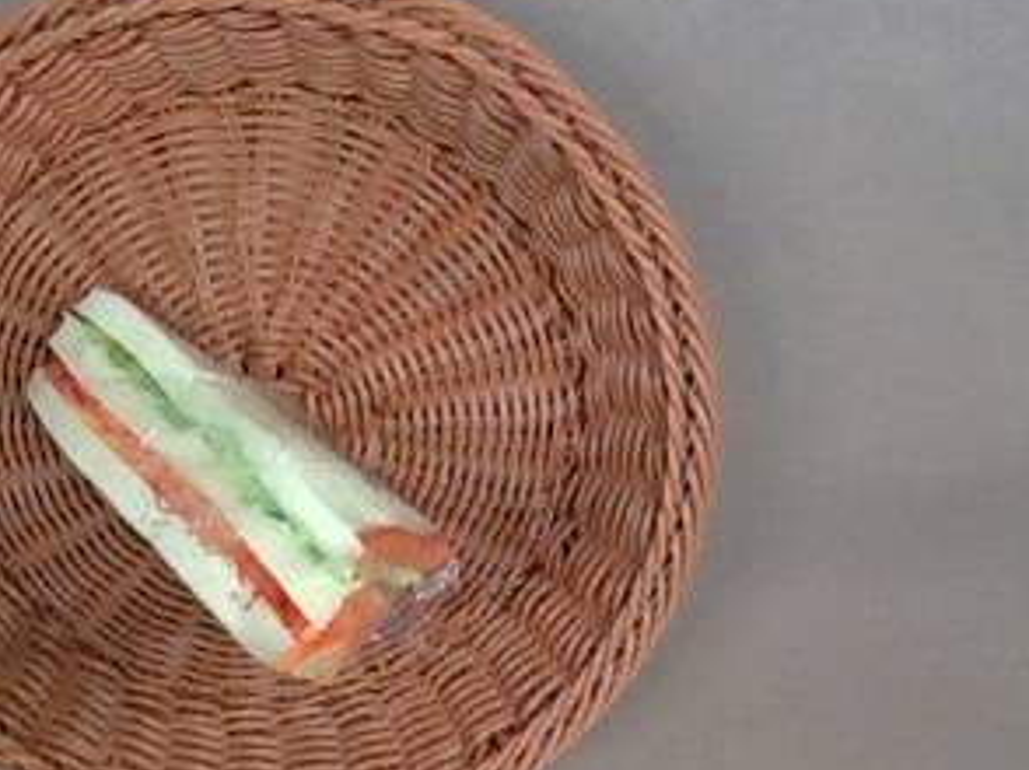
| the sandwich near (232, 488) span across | 0.06 metres |
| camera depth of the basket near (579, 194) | 0.42 metres |
